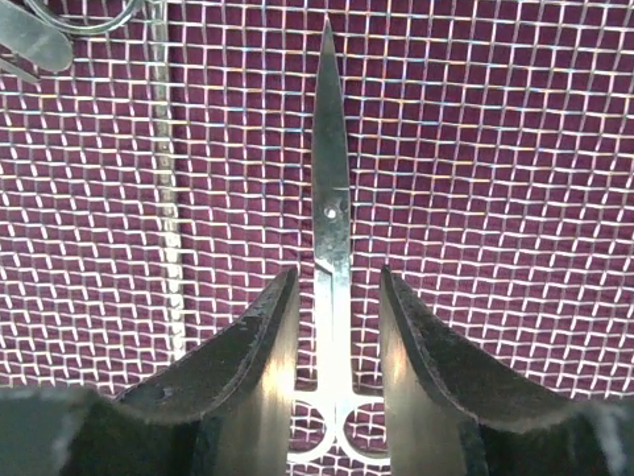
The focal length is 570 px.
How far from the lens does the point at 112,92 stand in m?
0.151

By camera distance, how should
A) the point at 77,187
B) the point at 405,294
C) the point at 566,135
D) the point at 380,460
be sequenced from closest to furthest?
the point at 405,294 < the point at 566,135 < the point at 77,187 < the point at 380,460

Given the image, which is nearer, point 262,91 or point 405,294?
point 405,294

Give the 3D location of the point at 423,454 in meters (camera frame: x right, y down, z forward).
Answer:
(0.014, 0.028, 0.075)

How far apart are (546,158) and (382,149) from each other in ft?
0.141

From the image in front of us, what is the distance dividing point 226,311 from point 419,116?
0.083 meters

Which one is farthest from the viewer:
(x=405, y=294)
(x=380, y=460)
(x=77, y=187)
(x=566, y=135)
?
(x=380, y=460)

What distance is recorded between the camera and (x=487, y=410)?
2.57 inches

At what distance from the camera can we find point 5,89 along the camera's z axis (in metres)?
0.155

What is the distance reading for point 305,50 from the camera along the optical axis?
140 millimetres

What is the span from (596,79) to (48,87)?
14.2 centimetres

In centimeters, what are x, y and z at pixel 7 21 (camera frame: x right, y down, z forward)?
(-7.8, -5.4, 14.4)

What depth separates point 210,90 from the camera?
0.487 ft

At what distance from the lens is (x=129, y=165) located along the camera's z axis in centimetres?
16.0

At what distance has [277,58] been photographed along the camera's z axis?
0.143 m

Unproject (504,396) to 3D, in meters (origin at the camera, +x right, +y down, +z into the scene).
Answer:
(0.024, 0.020, 0.071)

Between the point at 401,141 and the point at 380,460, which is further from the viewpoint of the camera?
the point at 380,460

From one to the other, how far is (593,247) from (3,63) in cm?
16.4

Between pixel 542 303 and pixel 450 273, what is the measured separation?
2.9 cm

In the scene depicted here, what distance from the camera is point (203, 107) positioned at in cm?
15.0

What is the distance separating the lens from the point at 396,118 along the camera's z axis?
0.478 feet

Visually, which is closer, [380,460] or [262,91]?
[262,91]

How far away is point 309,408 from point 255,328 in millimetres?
94
